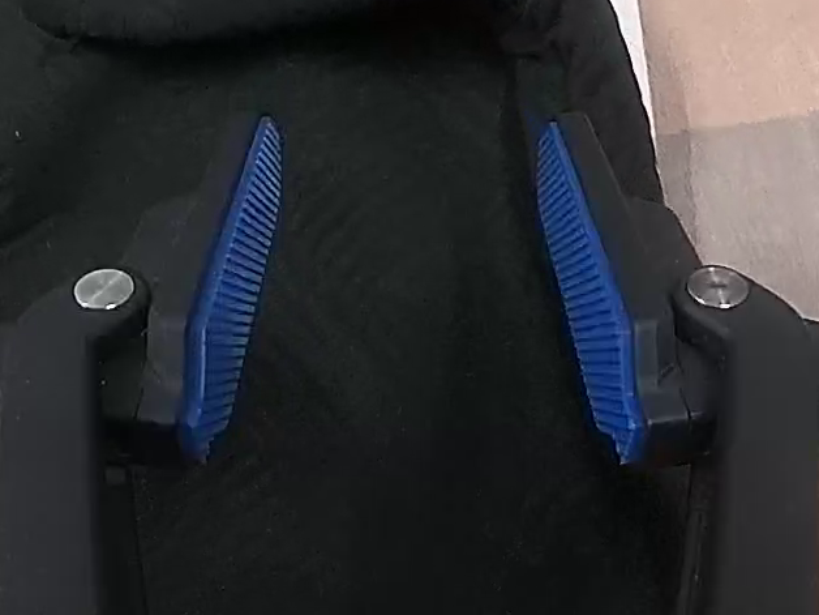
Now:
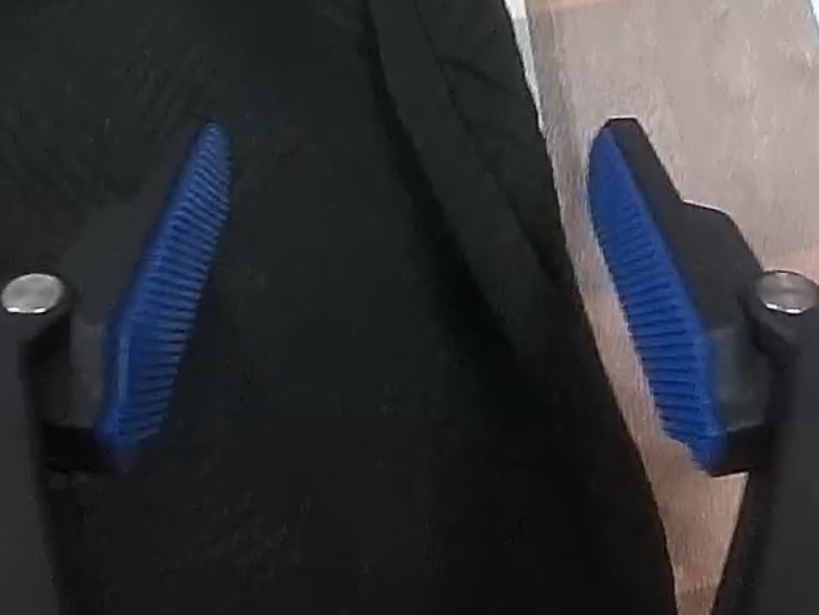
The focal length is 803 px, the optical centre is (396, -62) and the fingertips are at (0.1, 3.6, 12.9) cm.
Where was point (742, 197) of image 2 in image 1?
out of view
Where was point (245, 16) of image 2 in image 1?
[388, 123]
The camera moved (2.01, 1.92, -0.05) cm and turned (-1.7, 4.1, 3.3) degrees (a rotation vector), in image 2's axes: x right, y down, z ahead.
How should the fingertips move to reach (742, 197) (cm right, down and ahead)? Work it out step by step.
Match in image 1: out of view, so can't triangulate
Estimated depth: about 14.5 cm
Right of the camera: about 7.0 cm
Down from the camera: about 5.2 cm
From the fingertips = (right, down, depth) - fingertips = (7.0, 5.2, 14.5) - (0.1, 3.6, 12.9) = (6.9, 1.6, 1.6) cm
Would closing now pinch that exact spot? no
